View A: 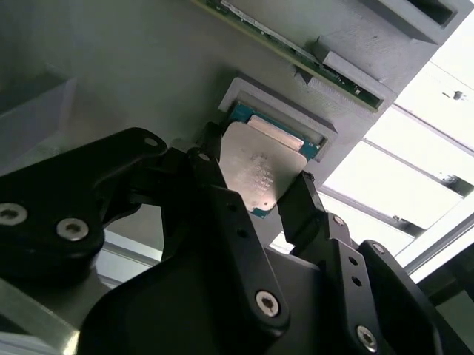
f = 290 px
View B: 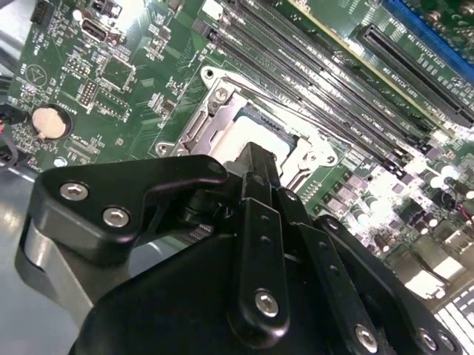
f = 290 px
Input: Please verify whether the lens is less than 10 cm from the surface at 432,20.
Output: no
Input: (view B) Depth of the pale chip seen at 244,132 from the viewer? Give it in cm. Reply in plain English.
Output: 18.0 cm.
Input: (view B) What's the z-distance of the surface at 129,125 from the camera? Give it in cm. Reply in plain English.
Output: Roughly 18.6 cm from the viewpoint.
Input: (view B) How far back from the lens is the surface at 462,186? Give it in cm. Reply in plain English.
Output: 19.8 cm from the camera.
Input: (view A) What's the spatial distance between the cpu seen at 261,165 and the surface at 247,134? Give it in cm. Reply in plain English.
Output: Looks like 1.7 cm.
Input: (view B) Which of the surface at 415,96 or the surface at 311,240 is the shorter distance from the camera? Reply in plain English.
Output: The surface at 311,240, by the look of it.
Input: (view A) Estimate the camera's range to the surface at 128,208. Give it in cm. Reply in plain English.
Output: I'd say 9.9 cm.
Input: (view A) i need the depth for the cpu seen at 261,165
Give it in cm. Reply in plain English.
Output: It's roughly 14.4 cm from the lens.
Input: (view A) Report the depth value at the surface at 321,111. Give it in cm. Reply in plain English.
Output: 14.6 cm from the camera.
